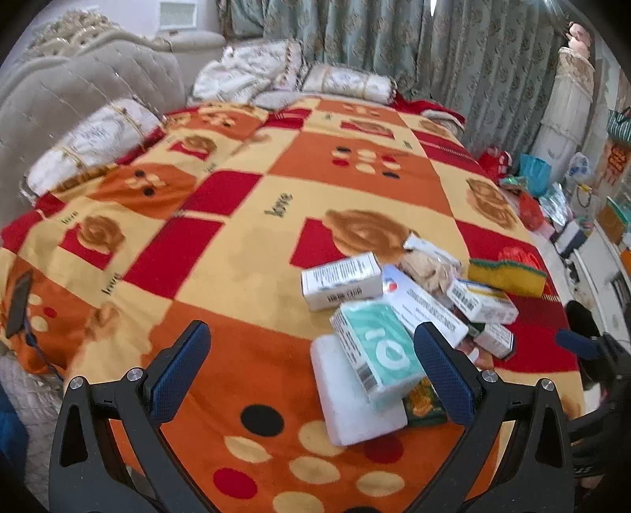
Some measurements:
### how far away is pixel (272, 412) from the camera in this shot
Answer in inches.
around 6.4 in

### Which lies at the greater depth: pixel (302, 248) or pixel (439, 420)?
pixel (302, 248)

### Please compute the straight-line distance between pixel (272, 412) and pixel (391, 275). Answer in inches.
around 6.7 in

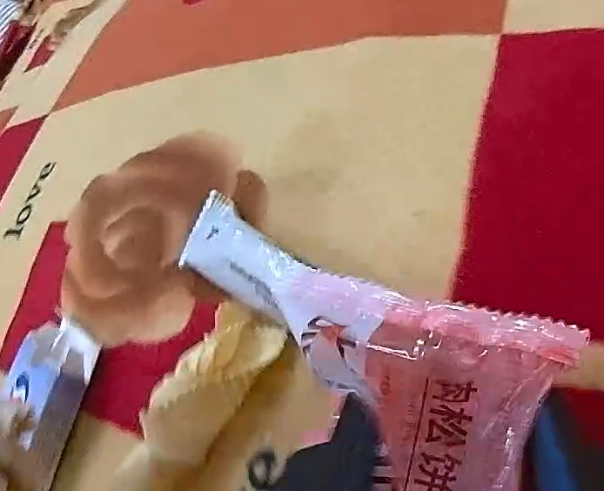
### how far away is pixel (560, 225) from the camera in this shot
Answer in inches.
around 5.5 in

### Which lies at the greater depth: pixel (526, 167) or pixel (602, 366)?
pixel (526, 167)

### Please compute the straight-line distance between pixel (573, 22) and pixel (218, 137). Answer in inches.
around 6.2 in

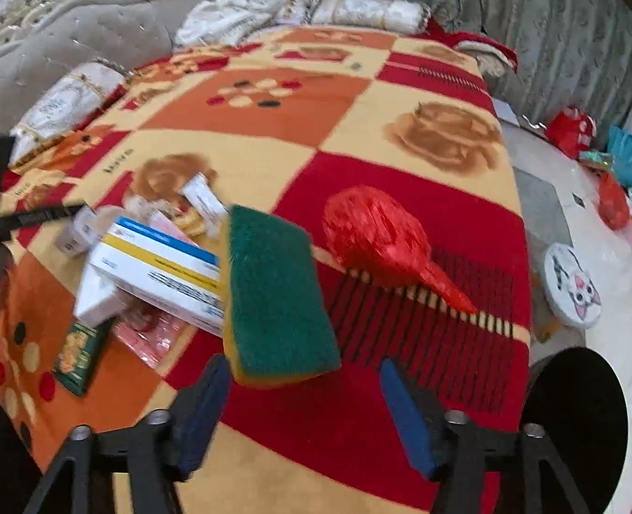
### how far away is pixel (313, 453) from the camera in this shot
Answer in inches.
around 5.4 in

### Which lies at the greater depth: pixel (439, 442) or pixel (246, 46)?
pixel (246, 46)

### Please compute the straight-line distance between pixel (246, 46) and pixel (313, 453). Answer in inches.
around 35.9 in

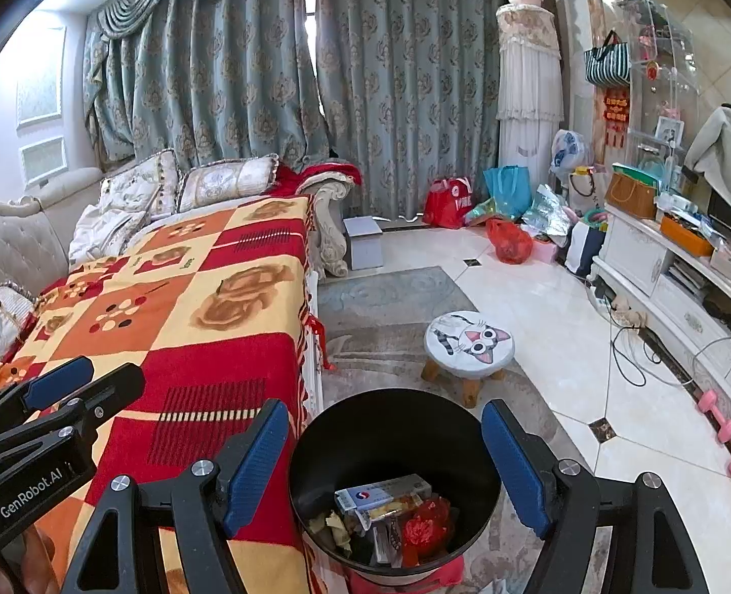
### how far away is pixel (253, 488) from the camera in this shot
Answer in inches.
around 3.1 in

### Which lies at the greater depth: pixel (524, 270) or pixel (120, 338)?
pixel (524, 270)

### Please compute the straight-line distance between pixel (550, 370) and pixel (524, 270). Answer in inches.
around 30.4 in

